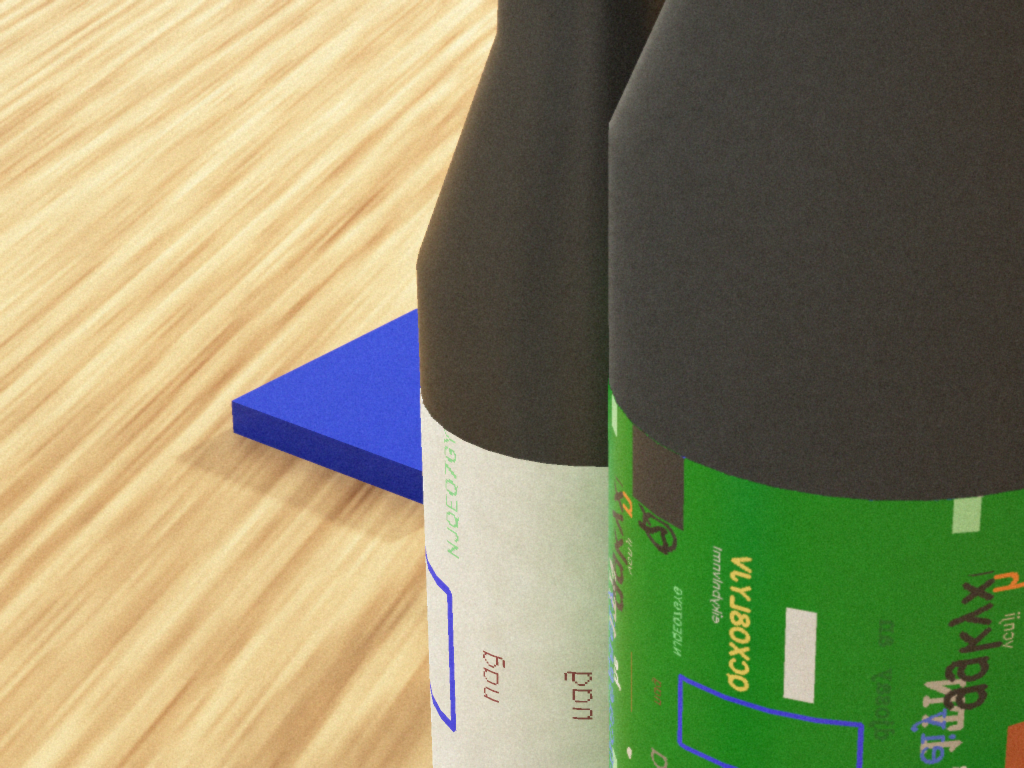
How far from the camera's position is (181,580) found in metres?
0.644

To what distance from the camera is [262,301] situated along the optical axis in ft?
2.581

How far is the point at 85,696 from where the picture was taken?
59.9 centimetres

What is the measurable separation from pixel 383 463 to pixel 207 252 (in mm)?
162

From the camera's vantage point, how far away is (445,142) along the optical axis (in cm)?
89.8

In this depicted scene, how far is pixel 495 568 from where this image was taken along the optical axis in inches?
17.98

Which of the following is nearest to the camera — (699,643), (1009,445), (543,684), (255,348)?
(1009,445)

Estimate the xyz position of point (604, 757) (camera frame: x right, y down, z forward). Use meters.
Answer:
(0.015, 0.063, 0.466)

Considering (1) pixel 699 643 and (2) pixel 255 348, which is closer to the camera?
(1) pixel 699 643

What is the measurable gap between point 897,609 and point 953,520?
0.048 ft

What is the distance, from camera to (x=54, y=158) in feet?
2.924

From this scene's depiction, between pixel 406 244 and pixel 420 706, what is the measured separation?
0.834 ft

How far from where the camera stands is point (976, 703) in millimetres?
371

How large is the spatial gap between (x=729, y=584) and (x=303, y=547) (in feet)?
0.977

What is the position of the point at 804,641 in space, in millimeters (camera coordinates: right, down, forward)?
(39, 34, 368)

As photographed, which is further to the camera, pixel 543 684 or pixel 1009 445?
pixel 543 684

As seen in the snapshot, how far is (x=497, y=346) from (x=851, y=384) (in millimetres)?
99

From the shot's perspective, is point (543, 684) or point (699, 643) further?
point (543, 684)

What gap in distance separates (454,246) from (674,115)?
0.093m

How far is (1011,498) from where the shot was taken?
359mm

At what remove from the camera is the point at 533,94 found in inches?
16.99

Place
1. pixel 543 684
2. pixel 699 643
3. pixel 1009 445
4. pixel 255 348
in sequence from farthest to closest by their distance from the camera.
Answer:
pixel 255 348
pixel 543 684
pixel 699 643
pixel 1009 445

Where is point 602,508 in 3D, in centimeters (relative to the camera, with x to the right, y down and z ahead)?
(1.4, 2.0, 44.5)
